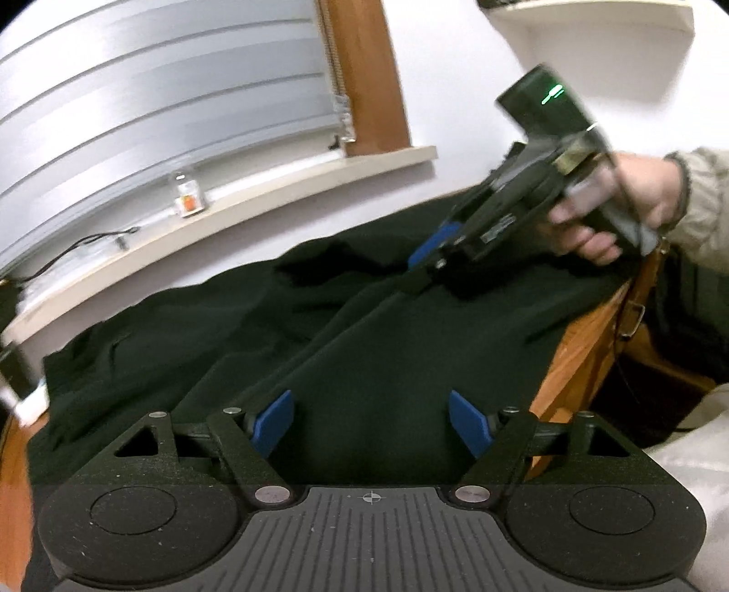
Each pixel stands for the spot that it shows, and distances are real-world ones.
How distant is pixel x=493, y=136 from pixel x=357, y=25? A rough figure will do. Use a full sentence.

Pixel x=357, y=25 and pixel x=493, y=136 sit about 44 centimetres from each other.

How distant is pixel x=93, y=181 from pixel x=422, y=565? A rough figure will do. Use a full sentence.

Pixel x=422, y=565 and pixel x=93, y=181 sit about 55 centimetres from each other.

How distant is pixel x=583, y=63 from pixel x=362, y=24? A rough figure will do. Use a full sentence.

Pixel x=362, y=24 and pixel x=583, y=63 sit about 66 centimetres from each other.

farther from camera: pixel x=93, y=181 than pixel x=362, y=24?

No

